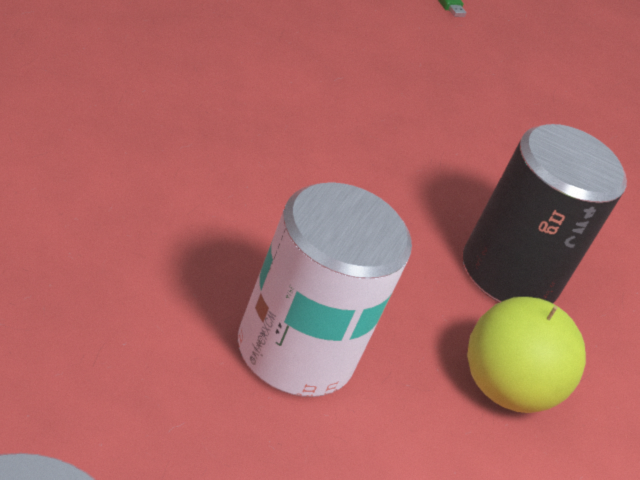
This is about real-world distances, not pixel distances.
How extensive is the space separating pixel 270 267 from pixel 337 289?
4.6 centimetres

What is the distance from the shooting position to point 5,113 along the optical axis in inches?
31.88

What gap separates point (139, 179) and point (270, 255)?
0.555 ft

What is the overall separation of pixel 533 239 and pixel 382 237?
157mm

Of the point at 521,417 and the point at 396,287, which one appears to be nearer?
the point at 521,417

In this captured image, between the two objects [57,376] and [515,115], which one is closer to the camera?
[57,376]

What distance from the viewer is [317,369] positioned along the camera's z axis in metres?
0.686

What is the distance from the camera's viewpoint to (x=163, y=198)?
796 millimetres

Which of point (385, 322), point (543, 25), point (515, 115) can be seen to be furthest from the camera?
point (543, 25)

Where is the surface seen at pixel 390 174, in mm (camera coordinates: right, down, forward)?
(52, -48, 888)

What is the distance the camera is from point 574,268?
0.806 meters

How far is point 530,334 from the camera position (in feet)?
2.330

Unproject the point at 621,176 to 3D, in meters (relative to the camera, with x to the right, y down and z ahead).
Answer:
(0.194, -0.041, 0.774)

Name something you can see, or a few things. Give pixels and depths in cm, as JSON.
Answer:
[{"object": "can", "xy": [543, 214], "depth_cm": 76.3}]

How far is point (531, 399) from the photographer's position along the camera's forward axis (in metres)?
0.715

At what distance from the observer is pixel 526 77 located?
41.25 inches

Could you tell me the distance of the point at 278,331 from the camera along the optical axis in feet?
2.215

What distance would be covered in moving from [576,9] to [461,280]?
45.2cm
